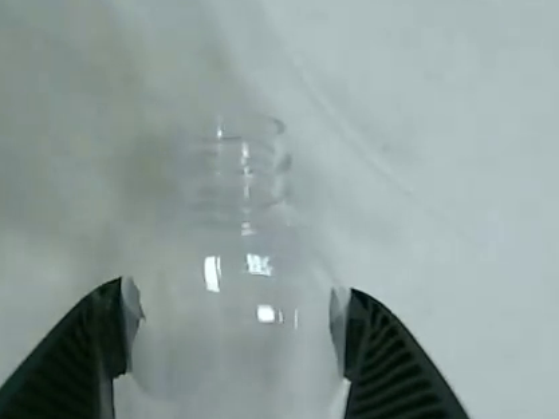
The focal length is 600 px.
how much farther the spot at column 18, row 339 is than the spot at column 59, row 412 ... 6 cm.
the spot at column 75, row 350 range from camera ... 11 cm.
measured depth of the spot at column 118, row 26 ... 13 cm.
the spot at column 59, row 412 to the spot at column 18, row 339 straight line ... 7 cm.
